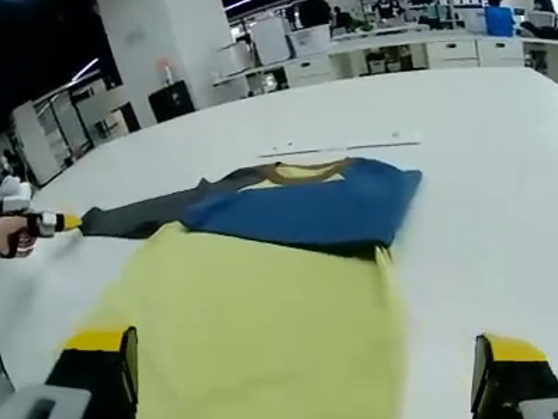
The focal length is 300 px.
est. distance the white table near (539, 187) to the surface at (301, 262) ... 29.2 cm
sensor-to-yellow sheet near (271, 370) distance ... 19.6 cm
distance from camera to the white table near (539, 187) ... 24.6 cm
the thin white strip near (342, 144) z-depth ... 49.4 cm
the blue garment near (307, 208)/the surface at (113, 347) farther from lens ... The blue garment near (307, 208)
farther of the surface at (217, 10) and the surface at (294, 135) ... The surface at (217, 10)
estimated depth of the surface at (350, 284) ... 24.2 cm
